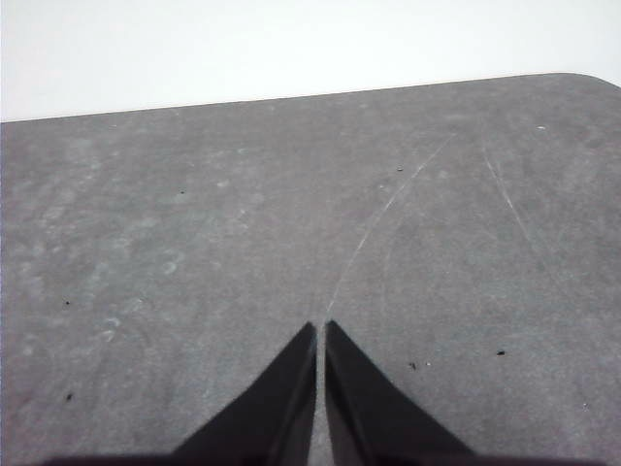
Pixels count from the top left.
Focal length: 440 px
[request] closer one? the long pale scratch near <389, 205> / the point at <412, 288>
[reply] The point at <412, 288>.
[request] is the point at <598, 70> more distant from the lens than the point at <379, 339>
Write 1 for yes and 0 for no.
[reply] 1
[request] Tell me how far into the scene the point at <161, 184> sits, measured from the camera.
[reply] ~46.6 centimeters.
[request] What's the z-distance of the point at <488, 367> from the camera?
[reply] ~25.1 centimeters.
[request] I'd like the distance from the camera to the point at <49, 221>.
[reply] ~41.3 centimeters.
